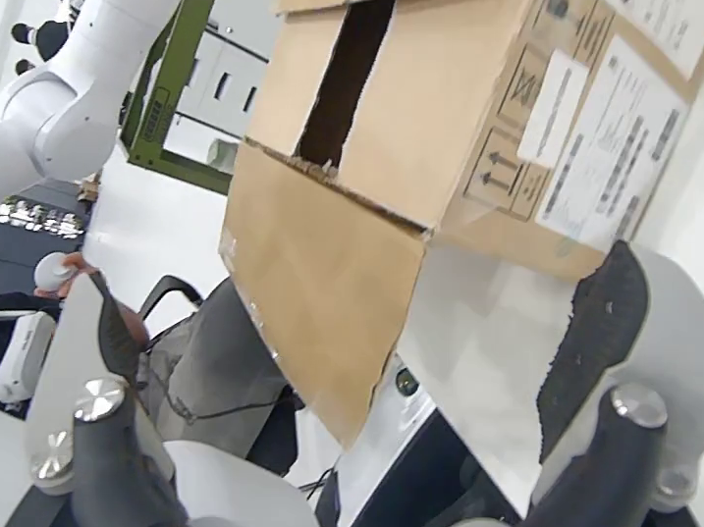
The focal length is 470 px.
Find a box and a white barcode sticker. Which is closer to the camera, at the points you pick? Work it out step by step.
Box: at (505, 12), depth ≈ 20.3 cm
White barcode sticker: at (627, 127), depth ≈ 25.9 cm
Comparison: 20.3 < 25.9
Answer: box
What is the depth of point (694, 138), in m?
0.275
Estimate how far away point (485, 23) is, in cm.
21.0
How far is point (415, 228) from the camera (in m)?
0.230
